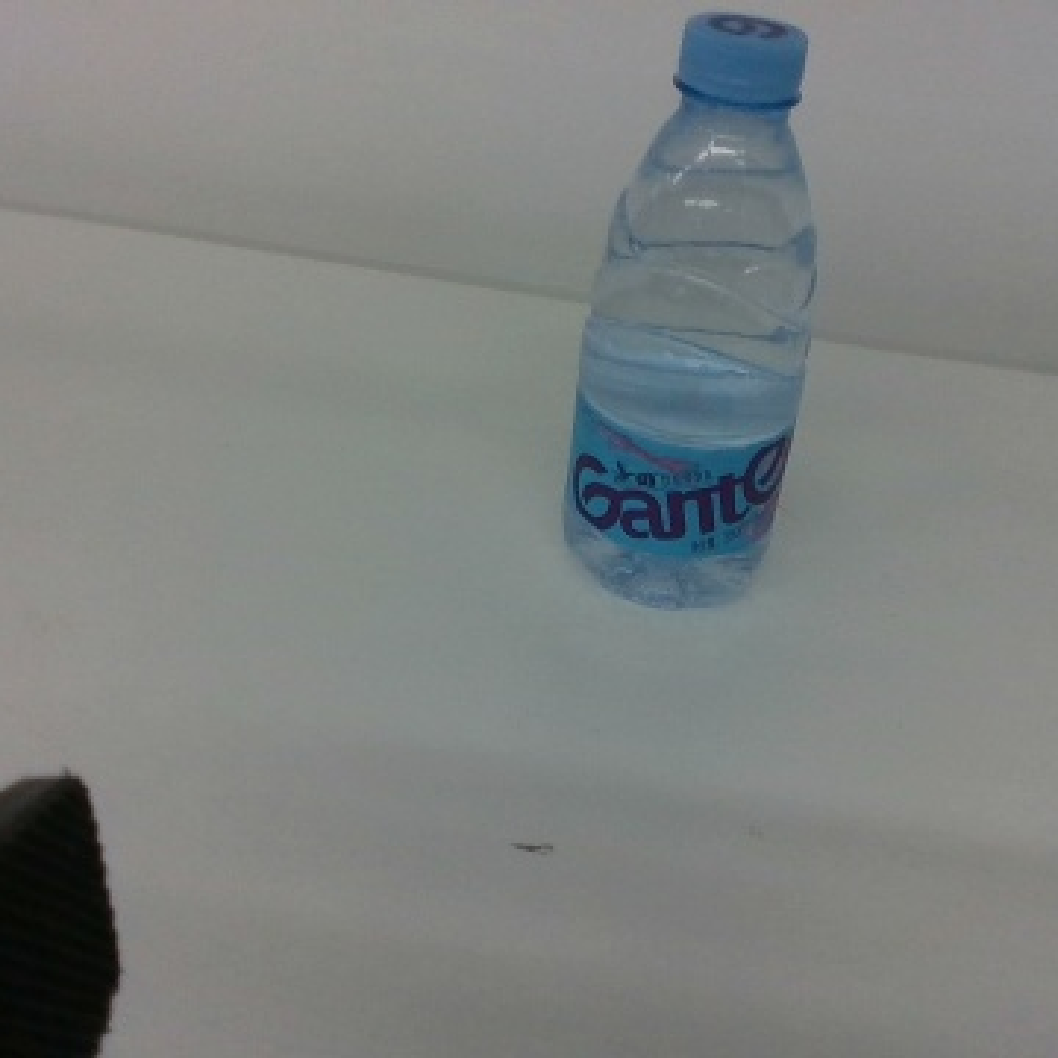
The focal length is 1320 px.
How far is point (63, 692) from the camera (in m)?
0.34
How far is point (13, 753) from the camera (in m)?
0.32
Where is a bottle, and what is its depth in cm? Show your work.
Pixel: (697, 333)
Edge pixels: (591, 295), (807, 326)
Size in pixels = sqrt((807 - 591)^2 + (326 - 295)^2) = 218 px
Real size: about 5.8 cm
Depth = focal length * real size / size in pixels = 1320 * 5.8 / 218 = 35.1 cm
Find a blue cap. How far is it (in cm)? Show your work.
Pixel: (742, 48)
Edge pixels: (684, 49), (802, 69)
Size in pixels = sqrt((802 - 684)^2 + (69 - 49)^2) = 120 px
Real size: about 2.8 cm
Depth = focal length * real size / size in pixels = 1320 * 2.8 / 120 = 30.8 cm
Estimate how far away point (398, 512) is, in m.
0.43
